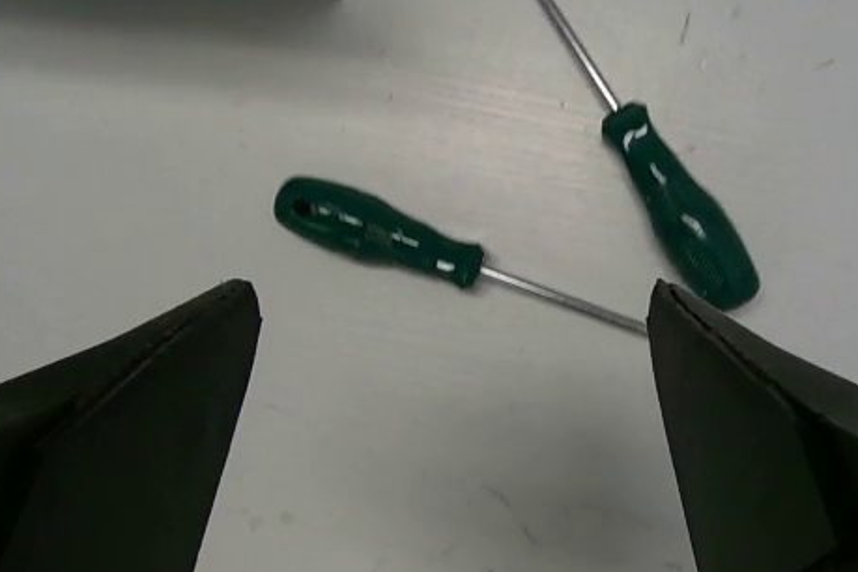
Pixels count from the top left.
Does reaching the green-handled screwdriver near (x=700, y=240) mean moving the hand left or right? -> Right.
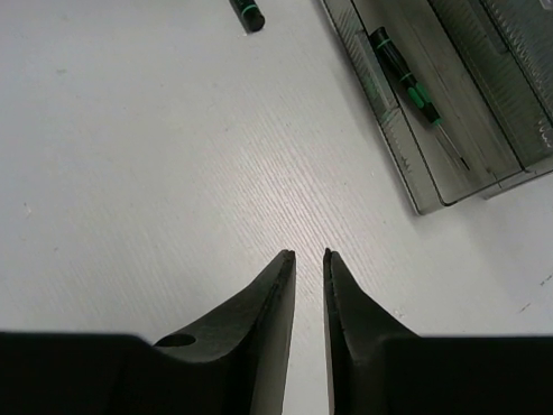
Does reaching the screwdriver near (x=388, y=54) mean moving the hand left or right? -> Right.
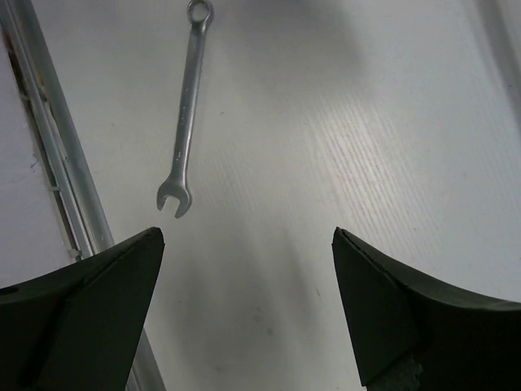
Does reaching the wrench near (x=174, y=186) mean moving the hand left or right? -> Left.
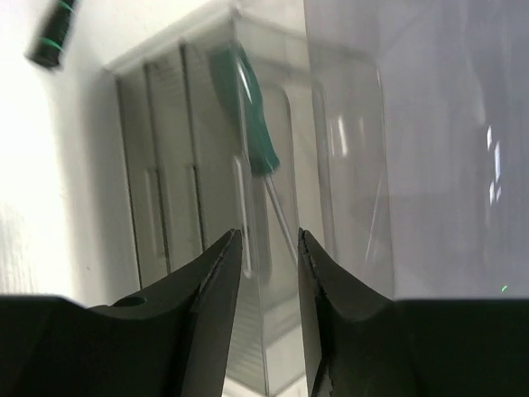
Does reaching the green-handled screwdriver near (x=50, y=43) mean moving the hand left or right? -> Left.
